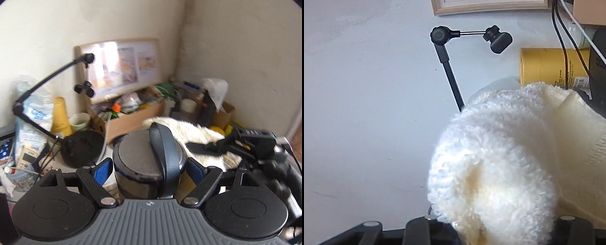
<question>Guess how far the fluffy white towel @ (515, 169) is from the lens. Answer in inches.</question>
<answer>3.6 inches</answer>
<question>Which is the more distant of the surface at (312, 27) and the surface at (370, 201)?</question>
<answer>The surface at (370, 201)</answer>
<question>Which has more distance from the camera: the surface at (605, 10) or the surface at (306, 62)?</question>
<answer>The surface at (306, 62)</answer>
